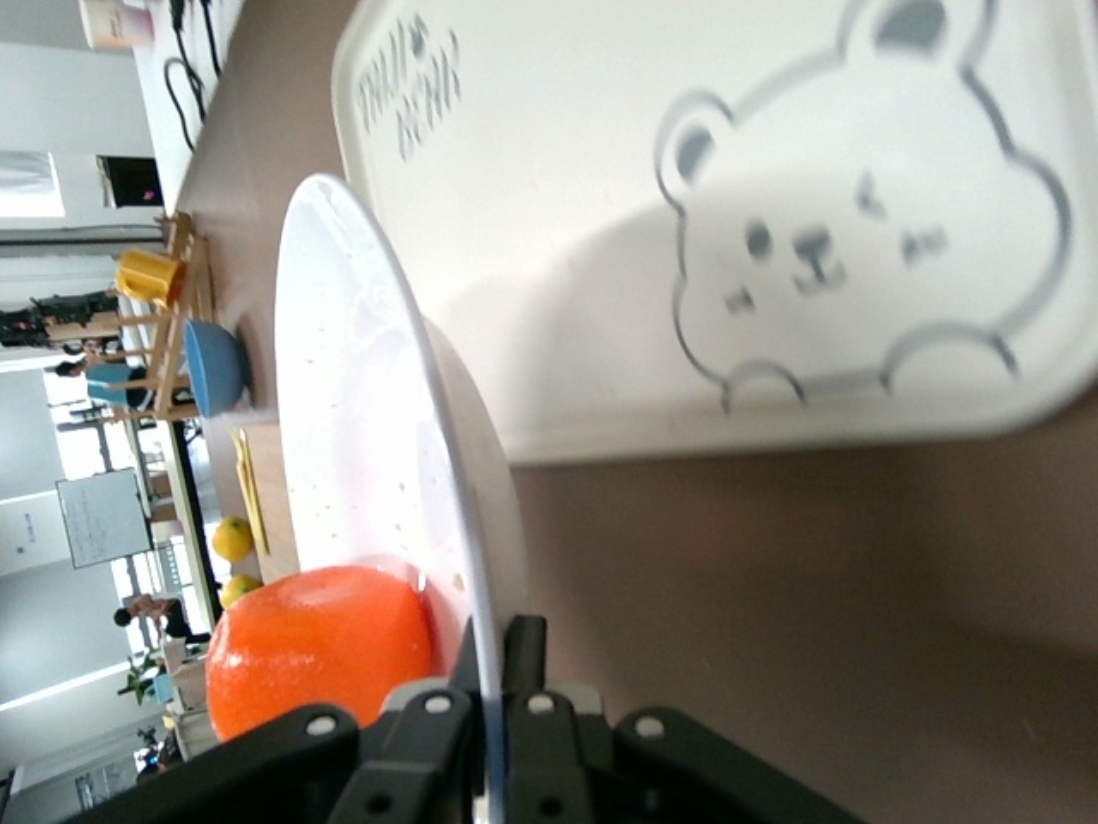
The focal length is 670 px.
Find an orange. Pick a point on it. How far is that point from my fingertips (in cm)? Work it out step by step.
Where the fingertips would meet: at (509, 656), depth ≈ 16.4 cm
Orange: at (337, 636), depth ≈ 19.3 cm
Forward = object depth - fingertip depth = 19.3 - 16.4 = 2.9 cm
Right of the fingertips ≈ -5.2 cm
Down from the fingertips ≈ 0.5 cm
Total distance = √(forward² + right² + down²) = √(2.9² + (-5.2)² + 0.5²) = 6.0 cm
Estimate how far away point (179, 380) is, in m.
1.01
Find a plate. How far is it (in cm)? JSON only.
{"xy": [398, 476], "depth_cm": 25.1}
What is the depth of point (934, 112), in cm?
15.2
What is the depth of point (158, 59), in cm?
102.3
